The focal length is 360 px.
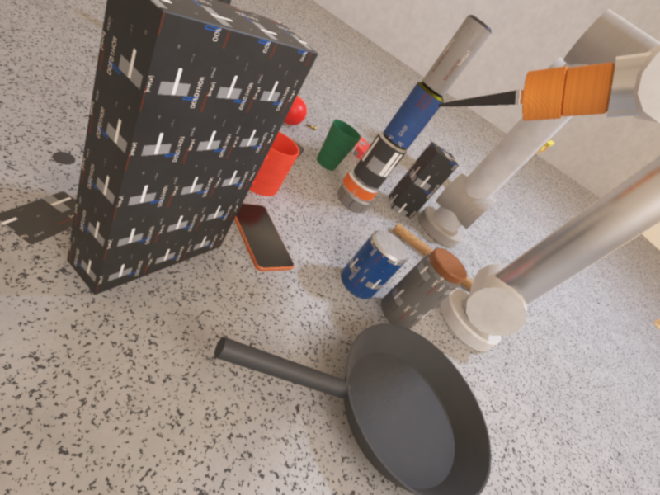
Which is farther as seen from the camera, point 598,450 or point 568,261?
point 598,450

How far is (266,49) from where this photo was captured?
31.8 cm

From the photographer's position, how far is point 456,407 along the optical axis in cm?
55.2

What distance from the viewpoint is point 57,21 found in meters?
0.744

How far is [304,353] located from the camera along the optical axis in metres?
0.495

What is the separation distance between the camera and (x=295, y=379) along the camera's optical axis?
0.399 m

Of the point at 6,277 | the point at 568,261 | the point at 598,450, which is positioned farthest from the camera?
the point at 598,450

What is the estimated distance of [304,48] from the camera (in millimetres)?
359

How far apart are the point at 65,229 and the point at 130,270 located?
0.339ft

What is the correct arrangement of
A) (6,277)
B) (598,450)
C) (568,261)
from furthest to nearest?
(598,450) > (568,261) > (6,277)

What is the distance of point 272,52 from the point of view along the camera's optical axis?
0.327 metres

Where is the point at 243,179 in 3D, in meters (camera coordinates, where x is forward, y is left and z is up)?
(0.453, 0.109, 0.086)

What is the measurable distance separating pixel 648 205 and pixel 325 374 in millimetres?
529

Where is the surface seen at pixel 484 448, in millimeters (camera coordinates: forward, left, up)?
(494, -213, -276)

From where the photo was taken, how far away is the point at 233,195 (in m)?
0.465

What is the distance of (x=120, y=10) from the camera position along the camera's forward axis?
247 mm

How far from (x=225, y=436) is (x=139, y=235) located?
0.749 feet

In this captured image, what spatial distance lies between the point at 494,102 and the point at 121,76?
0.504 m

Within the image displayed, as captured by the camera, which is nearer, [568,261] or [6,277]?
[6,277]

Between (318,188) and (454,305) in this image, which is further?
(318,188)

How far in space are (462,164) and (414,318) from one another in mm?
1408

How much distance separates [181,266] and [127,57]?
0.939ft

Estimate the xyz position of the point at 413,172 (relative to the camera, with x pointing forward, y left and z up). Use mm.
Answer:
(944, -220, 199)
